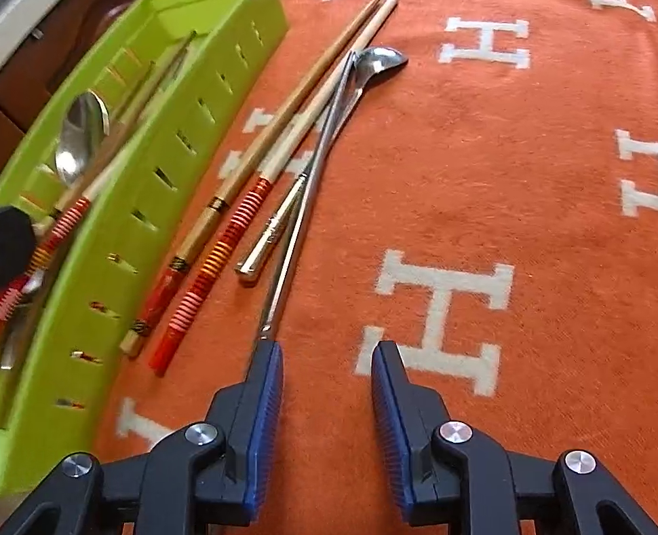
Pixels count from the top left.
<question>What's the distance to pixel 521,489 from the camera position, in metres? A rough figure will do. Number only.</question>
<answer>0.07</answer>
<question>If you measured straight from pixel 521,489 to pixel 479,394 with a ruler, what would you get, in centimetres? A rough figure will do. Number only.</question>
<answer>6</answer>
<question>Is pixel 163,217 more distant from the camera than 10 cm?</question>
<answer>yes</answer>
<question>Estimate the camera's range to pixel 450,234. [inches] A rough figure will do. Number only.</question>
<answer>6</answer>
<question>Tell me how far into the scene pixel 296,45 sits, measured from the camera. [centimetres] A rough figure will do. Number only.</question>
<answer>22</answer>
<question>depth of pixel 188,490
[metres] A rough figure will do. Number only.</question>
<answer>0.06</answer>
